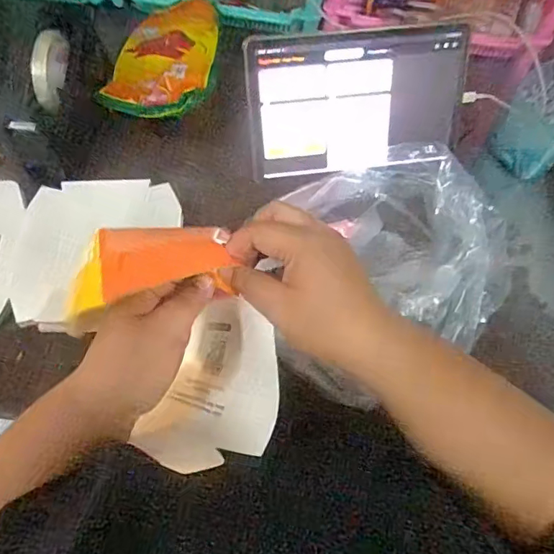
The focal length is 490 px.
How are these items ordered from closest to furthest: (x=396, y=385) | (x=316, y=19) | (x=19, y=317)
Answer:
(x=396, y=385), (x=19, y=317), (x=316, y=19)

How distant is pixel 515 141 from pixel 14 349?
64.3 cm

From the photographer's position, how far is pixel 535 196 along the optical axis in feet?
2.098

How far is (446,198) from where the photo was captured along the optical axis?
55.1 cm

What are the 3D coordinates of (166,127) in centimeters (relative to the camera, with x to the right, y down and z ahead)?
(-14.0, -18.9, 62.7)

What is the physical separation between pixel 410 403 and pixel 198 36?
1.798 feet

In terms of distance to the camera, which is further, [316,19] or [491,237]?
[316,19]

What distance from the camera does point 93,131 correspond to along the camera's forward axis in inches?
24.75

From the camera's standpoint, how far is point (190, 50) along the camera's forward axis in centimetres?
63.2

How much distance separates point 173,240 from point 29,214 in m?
0.347

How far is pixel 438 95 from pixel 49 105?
1.492 feet

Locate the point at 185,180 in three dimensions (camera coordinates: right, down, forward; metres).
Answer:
(-0.117, -0.123, 0.628)

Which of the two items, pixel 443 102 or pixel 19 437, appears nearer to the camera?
pixel 19 437

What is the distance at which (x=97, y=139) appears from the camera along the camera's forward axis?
0.631 m

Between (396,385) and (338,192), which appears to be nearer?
(396,385)

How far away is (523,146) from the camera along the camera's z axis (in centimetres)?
62.4

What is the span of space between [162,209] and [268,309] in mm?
323

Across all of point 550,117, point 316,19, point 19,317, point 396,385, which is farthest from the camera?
point 316,19

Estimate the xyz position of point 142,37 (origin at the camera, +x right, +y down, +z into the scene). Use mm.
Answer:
(-177, -314, 650)

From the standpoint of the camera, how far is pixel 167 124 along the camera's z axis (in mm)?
626

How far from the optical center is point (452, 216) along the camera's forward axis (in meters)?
0.545

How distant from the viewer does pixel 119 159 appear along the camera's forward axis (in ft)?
2.079

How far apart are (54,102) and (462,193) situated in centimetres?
48.7
